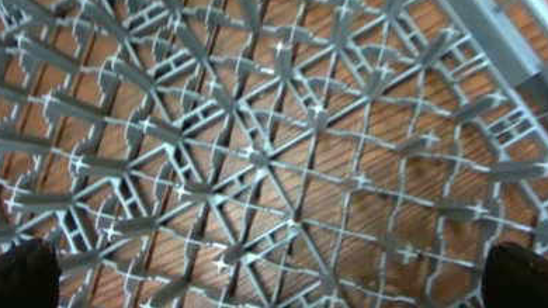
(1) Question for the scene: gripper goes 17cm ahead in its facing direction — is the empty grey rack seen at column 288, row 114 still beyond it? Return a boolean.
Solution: true
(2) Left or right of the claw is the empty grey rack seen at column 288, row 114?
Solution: right
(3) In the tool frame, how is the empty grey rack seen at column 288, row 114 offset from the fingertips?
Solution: right: 1.4cm, down: 10.2cm, forward: 27.5cm
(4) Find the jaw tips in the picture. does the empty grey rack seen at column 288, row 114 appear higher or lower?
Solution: higher
